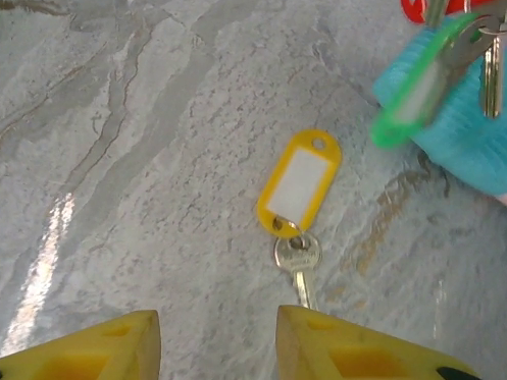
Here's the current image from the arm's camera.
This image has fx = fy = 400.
Centering the tool tip on the small yellow-tagged brass key at (298, 260) calls for a sideways translation of 3.1 centimeters to the right.
The depth of the small yellow-tagged brass key at (298, 260) is 15.0 centimeters.
